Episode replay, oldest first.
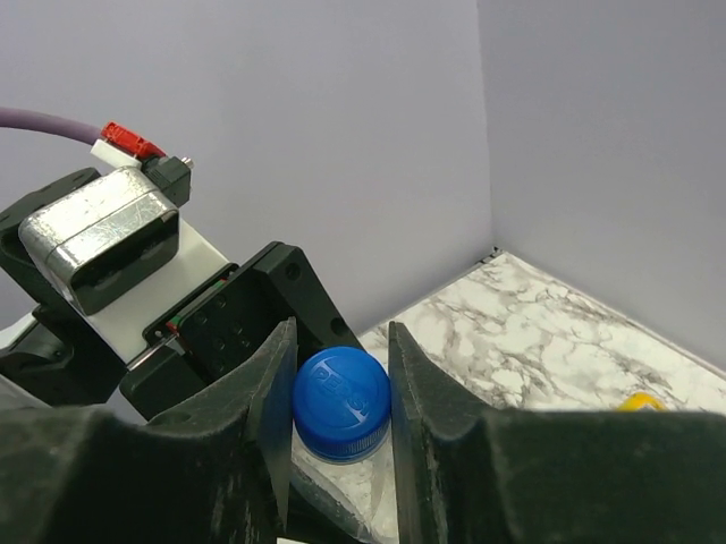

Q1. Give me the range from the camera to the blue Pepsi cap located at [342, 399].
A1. Approximately 12.4cm

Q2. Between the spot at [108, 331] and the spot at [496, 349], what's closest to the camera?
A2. The spot at [108, 331]

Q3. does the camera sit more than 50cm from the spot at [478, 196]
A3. Yep

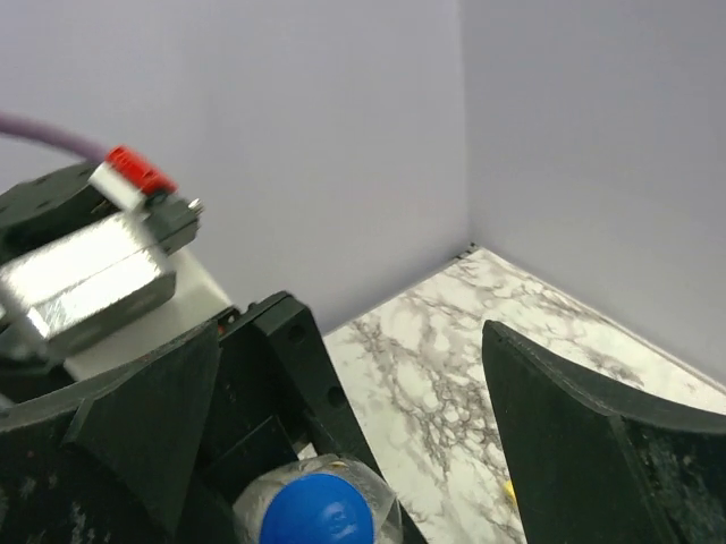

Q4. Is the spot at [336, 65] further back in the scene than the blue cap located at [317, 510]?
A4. Yep

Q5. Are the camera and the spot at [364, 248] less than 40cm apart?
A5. Nope

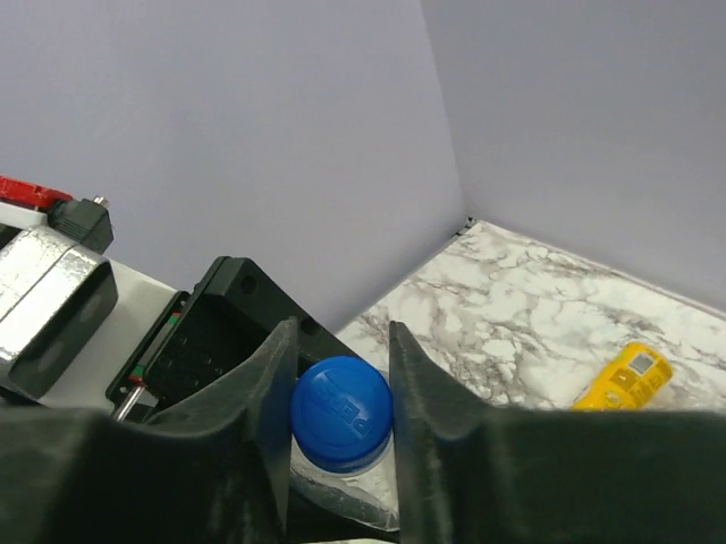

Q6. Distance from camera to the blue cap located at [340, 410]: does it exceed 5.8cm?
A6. Yep

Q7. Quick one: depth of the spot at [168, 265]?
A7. Approximately 66.8cm

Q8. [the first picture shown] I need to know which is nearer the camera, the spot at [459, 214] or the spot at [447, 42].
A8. The spot at [447, 42]

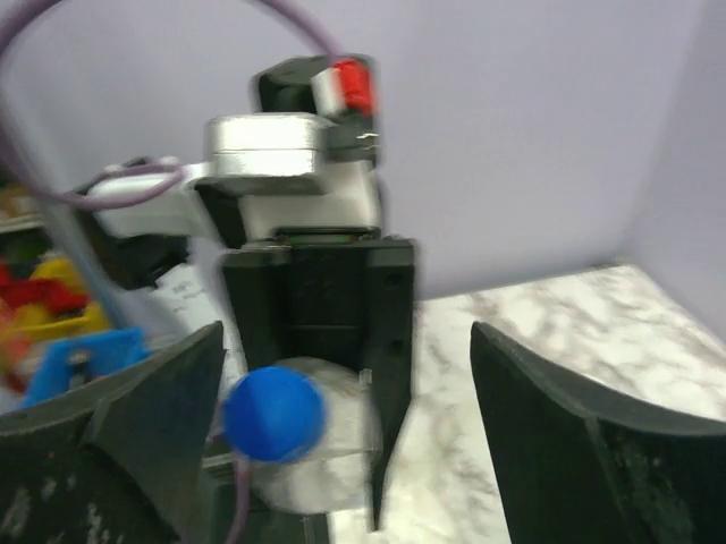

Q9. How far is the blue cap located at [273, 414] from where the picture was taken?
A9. Approximately 13.7cm

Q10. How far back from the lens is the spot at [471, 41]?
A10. Approximately 65.1cm

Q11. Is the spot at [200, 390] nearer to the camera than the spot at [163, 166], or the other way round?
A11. The spot at [200, 390]

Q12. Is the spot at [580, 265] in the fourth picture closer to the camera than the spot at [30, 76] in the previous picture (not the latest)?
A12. Nope

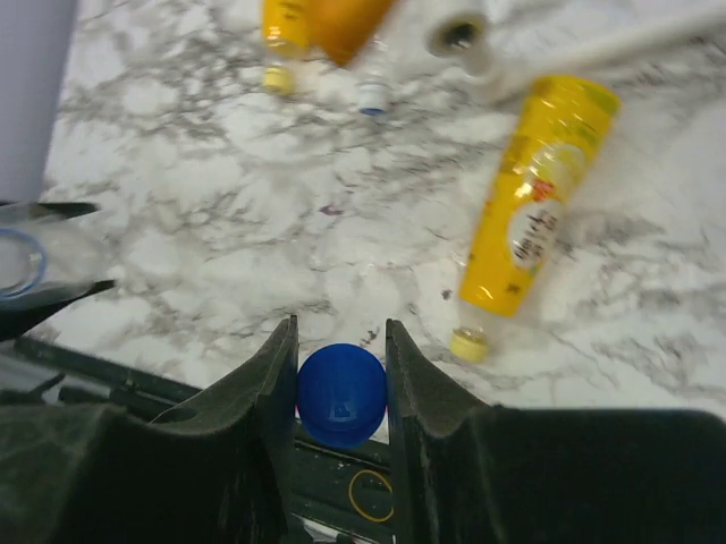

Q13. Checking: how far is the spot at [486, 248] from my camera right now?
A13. Approximately 32.3cm

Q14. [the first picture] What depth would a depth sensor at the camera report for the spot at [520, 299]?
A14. Approximately 91.1cm

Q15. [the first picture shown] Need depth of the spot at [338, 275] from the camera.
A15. Approximately 87.1cm

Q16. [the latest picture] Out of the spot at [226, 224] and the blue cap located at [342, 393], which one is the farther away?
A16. The spot at [226, 224]

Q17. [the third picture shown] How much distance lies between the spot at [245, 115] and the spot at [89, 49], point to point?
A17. Approximately 20.4cm

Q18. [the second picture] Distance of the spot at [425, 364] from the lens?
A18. Approximately 80.3cm

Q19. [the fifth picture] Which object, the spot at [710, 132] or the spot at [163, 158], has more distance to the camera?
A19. The spot at [163, 158]

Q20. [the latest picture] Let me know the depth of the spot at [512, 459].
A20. Approximately 3.9cm

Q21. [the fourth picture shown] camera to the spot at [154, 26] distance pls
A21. Approximately 56.2cm

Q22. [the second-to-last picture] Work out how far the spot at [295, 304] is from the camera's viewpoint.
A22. Approximately 21.3cm

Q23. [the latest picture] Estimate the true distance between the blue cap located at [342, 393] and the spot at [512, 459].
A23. Approximately 9.5cm

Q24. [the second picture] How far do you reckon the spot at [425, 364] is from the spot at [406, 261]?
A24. Approximately 26.5cm

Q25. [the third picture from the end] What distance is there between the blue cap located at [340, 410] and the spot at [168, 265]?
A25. Approximately 62.4cm

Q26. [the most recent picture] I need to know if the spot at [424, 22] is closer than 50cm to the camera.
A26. Yep

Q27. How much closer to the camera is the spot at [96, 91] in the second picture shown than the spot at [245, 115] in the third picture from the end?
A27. 11.8cm

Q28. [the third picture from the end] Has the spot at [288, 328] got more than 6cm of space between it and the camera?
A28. Yep

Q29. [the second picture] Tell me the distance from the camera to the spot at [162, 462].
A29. Approximately 10.7cm

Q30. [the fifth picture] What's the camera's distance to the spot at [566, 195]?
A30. Approximately 30.4cm

